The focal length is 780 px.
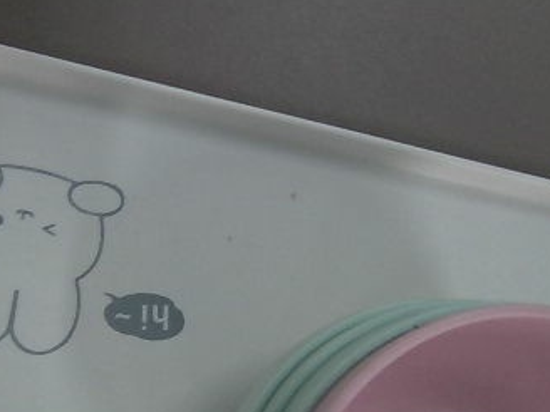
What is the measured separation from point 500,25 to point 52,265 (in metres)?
0.203

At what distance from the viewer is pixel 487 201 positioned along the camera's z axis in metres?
0.317

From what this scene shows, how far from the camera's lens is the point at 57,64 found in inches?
10.14

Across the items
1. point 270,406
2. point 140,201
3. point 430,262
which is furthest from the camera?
point 430,262

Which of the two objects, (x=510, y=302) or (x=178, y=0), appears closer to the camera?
(x=178, y=0)

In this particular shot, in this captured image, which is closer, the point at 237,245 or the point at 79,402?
the point at 79,402

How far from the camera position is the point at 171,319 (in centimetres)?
26.9

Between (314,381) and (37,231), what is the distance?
0.103m

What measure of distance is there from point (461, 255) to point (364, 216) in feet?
0.143

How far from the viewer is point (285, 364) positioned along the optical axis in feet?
0.870

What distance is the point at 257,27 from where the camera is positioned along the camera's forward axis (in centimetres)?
29.2

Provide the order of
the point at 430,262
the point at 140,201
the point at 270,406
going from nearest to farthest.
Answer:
the point at 270,406, the point at 140,201, the point at 430,262

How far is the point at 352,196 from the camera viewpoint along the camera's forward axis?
29.7 cm

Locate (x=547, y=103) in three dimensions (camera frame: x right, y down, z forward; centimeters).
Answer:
(11.1, -4.2, 33.5)

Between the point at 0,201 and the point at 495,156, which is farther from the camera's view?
the point at 495,156

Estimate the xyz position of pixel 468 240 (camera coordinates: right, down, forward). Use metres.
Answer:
(0.075, 0.014, 0.313)

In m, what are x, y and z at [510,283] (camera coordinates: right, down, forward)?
(0.093, 0.031, 0.319)

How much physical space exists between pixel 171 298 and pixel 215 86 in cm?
7.9

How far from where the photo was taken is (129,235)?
267 mm

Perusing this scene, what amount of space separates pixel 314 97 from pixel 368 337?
0.098 m

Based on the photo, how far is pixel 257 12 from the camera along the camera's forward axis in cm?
29.2

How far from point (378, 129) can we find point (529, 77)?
0.073 m

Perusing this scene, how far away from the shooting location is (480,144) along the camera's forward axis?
1.053 feet
